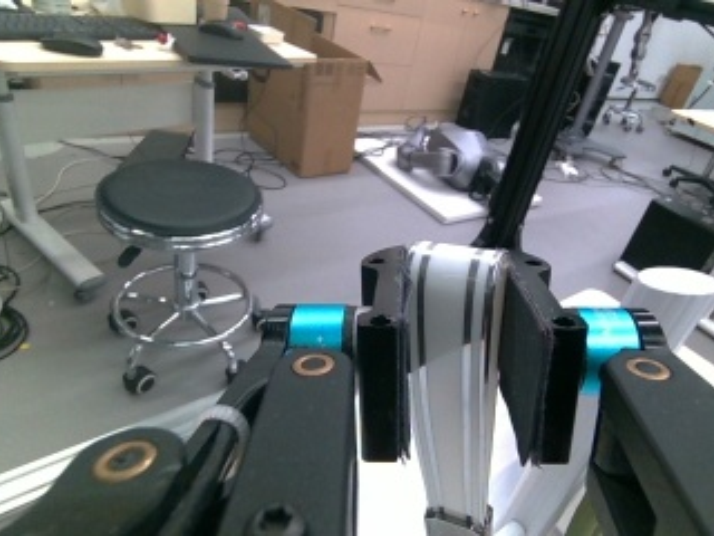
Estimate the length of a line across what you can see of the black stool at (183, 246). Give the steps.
Physical span ≈ 43.9 cm
Edges: (174, 162), (195, 344)
Apparent span = √((195 − 174)² + (344 − 162)²) = 183 px
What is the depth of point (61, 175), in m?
1.732
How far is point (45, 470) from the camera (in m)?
0.864
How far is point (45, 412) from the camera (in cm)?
98.8
